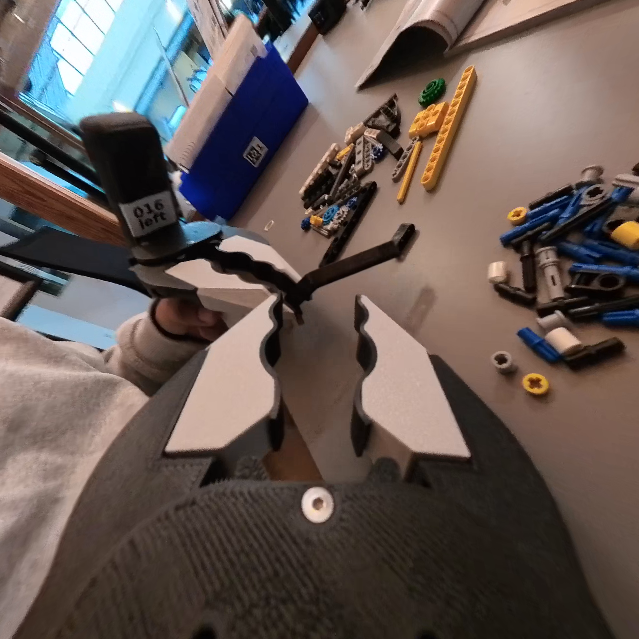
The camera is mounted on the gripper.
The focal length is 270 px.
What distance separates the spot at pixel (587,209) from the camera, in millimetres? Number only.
106
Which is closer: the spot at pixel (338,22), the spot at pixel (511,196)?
spot at pixel (511,196)
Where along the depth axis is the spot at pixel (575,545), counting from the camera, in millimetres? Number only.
81
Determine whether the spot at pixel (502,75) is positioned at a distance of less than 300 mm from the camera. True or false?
True.
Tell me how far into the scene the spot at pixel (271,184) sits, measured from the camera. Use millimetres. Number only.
451
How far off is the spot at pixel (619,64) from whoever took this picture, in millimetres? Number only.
131
